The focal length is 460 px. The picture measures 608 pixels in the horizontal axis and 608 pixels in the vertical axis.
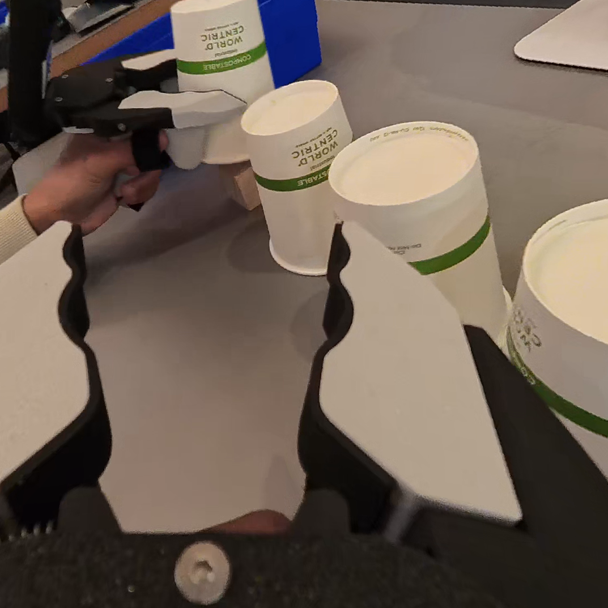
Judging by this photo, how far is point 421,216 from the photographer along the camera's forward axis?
0.651 ft

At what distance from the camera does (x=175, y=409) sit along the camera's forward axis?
288mm

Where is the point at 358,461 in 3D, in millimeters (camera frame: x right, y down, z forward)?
(6, 22, 71)

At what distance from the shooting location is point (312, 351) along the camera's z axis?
29.3 cm

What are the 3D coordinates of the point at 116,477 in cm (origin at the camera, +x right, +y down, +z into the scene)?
(-11.4, 10.3, 26.6)

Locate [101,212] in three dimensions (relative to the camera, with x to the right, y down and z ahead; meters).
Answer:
(-0.183, -0.083, 0.374)

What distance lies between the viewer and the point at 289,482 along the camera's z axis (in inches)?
9.68

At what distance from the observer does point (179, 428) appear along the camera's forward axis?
0.278m

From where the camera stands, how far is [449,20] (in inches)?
21.18

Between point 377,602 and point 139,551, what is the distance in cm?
2.6

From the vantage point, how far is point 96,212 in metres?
0.372

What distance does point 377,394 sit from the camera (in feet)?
0.264

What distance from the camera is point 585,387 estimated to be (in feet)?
0.510
